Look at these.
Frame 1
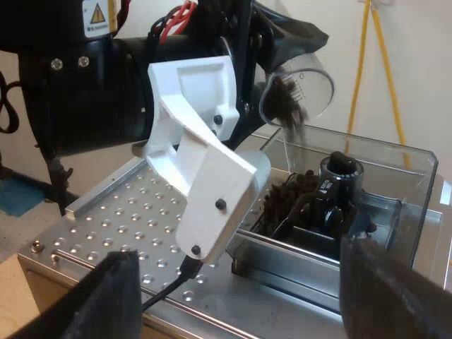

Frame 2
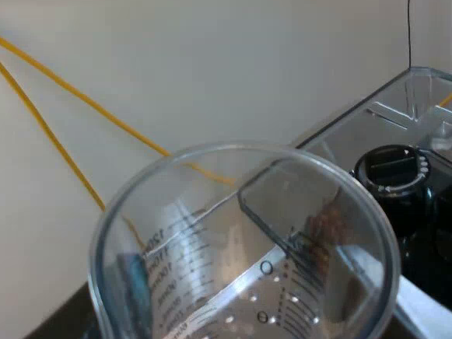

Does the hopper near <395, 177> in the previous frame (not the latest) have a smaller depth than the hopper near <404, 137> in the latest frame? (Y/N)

N.

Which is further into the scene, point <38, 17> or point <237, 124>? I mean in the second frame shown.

point <237, 124>

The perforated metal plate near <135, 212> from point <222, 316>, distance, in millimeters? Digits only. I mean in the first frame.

143

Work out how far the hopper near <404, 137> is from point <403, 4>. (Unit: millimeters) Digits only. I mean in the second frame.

1058

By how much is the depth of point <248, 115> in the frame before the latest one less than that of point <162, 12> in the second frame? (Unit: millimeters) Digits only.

607

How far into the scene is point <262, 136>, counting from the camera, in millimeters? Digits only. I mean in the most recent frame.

1156

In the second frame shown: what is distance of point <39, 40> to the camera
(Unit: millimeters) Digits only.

810

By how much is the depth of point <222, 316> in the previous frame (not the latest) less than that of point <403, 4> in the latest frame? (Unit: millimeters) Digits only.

904

